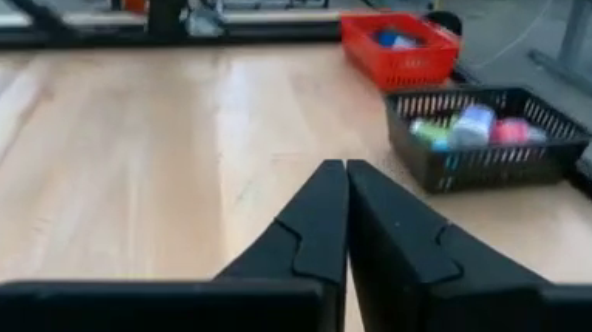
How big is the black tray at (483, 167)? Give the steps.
Actual size ≈ 16.1 cm
Edges: (392, 144), (585, 129)
Size in the image = √((585 - 392)² + (144 - 129)²) = 194 px
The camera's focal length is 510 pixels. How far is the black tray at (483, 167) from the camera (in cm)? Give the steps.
Depth = focal length × actual size / size in the image = 510 × 16.1 / 194 = 42.3 cm
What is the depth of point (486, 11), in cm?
375.8
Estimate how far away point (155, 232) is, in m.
0.359
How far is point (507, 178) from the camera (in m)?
0.415
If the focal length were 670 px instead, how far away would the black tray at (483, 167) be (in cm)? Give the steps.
Depth = focal length × actual size / size in the image = 670 × 16.1 / 194 = 55.6 cm
